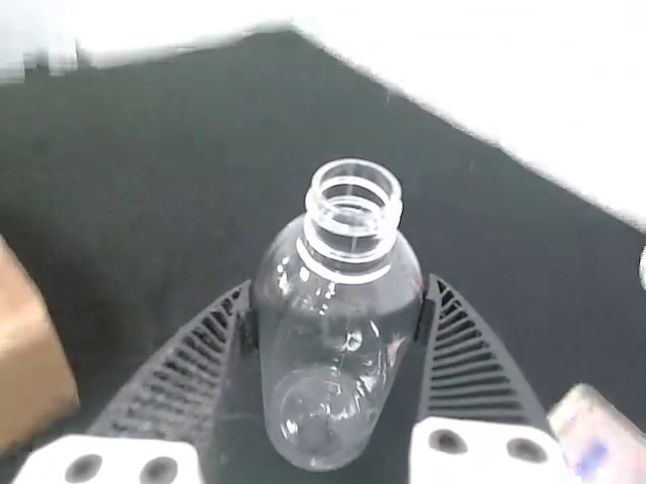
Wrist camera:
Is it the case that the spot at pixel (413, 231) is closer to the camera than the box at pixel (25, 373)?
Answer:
No
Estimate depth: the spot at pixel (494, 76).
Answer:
It's roughly 421mm from the lens.
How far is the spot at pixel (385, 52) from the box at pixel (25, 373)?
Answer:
Somewhere around 442mm.
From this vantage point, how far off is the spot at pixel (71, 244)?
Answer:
It's roughly 262mm from the lens.
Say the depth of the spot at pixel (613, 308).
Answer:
Its depth is about 264mm.
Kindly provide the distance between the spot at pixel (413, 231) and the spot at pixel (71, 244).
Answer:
206mm or so.
